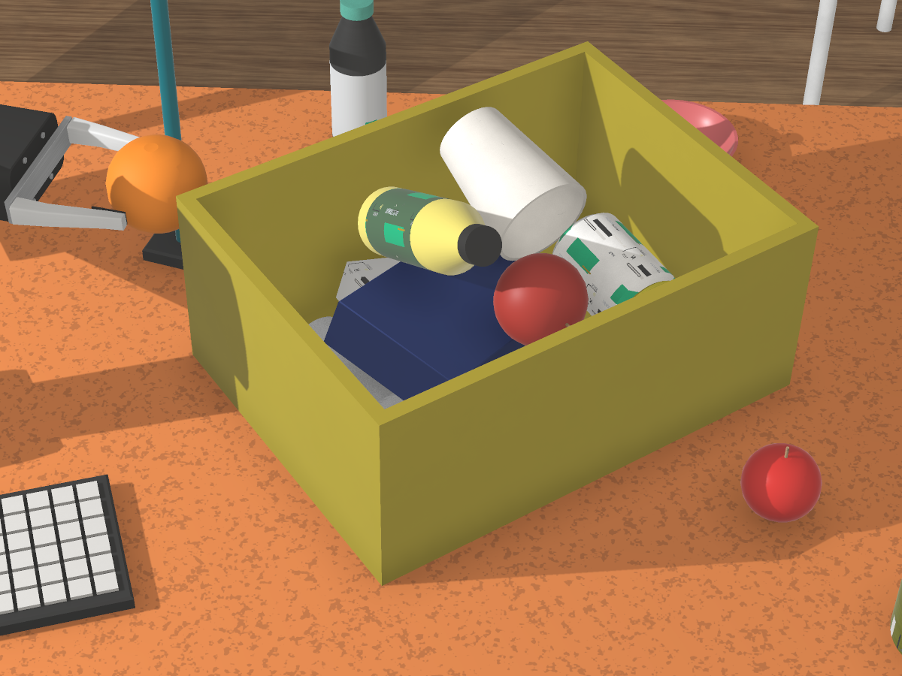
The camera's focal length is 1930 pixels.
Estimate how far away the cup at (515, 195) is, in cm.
159.2
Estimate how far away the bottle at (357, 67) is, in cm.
175.8
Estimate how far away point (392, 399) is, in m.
1.554
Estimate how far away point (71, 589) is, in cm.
141.1
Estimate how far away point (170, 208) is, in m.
1.513
